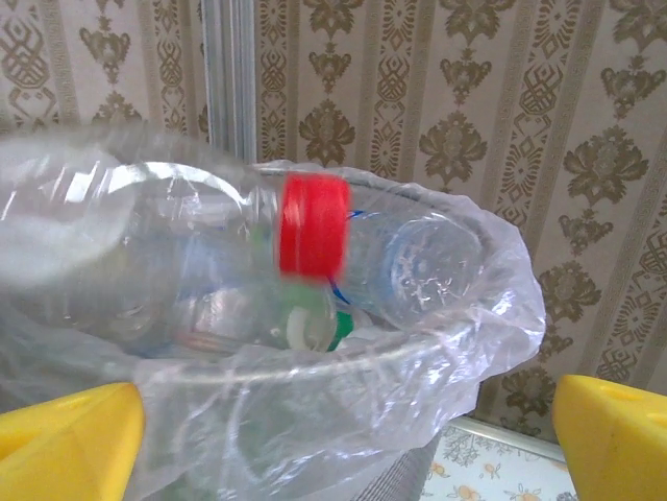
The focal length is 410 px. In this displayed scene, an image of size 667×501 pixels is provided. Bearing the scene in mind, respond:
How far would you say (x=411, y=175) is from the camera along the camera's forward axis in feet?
1.46

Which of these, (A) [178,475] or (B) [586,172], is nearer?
(A) [178,475]

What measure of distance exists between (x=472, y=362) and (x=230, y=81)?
421 mm

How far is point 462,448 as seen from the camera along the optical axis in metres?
0.43

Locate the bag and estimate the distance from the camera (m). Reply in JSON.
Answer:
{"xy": [459, 344], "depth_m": 0.134}

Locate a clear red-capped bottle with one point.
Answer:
(208, 230)

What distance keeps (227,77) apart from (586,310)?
1.526 feet

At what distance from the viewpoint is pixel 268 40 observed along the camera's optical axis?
0.45 m

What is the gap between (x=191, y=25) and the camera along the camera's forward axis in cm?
41.5

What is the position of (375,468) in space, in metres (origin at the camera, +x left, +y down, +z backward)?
(-0.013, 0.070, -0.131)

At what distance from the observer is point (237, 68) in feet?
1.48

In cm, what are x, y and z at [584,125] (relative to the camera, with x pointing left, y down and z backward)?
(-22.7, -11.5, -37.0)

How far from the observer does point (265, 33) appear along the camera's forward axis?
0.45m

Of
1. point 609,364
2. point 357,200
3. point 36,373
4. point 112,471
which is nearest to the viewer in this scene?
point 112,471

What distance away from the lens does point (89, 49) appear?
321mm

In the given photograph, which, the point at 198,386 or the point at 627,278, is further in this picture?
the point at 627,278

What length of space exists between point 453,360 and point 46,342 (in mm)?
122

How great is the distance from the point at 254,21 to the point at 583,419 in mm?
484

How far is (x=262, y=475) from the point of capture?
105 mm
